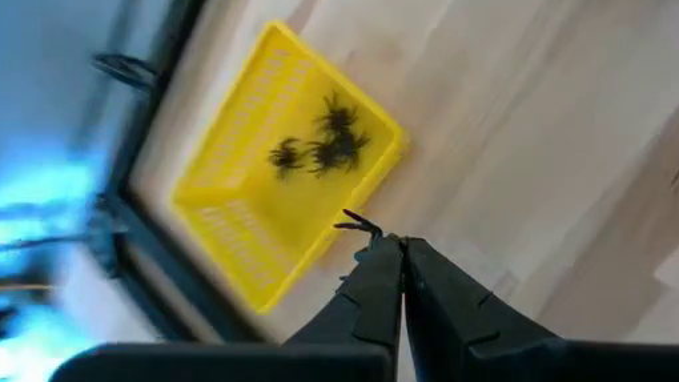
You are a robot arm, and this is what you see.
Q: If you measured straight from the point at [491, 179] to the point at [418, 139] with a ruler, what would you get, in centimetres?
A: 5.3 cm
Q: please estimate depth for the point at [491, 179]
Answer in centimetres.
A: 25.3 cm
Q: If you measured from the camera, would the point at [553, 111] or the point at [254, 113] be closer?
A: The point at [553, 111]
